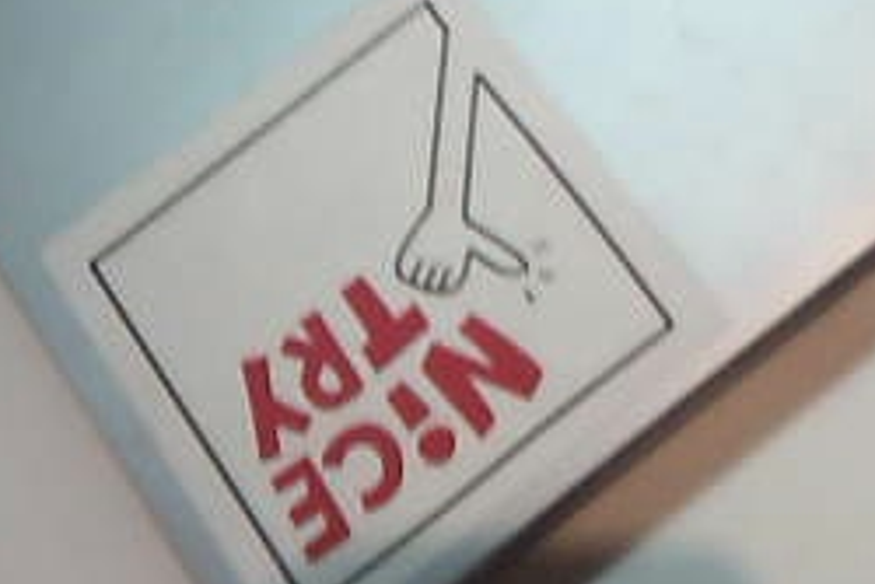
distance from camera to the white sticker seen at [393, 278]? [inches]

10.8 in

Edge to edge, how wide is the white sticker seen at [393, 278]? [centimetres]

8.8 cm

